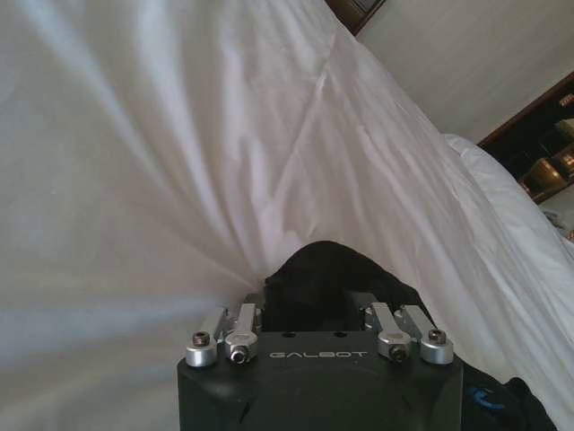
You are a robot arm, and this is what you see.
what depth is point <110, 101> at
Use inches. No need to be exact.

It's 7 inches away.

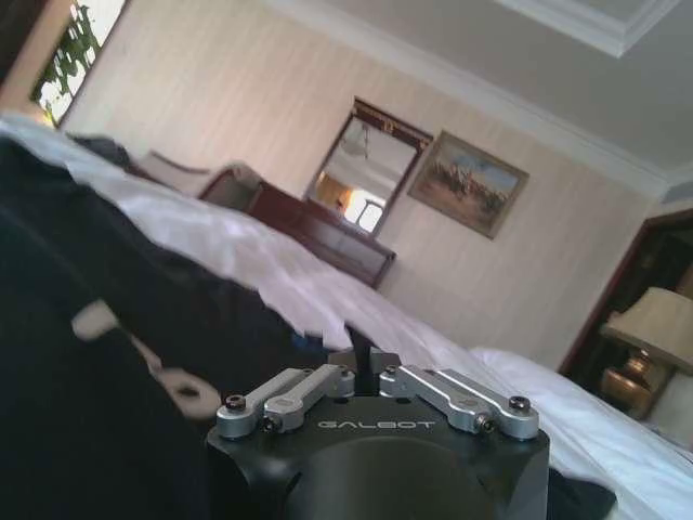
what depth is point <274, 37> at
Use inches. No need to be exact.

It's 146 inches away.

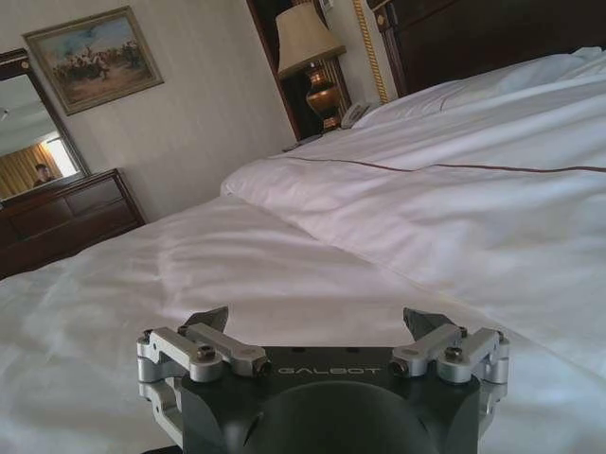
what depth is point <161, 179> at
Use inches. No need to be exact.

It's 128 inches away.

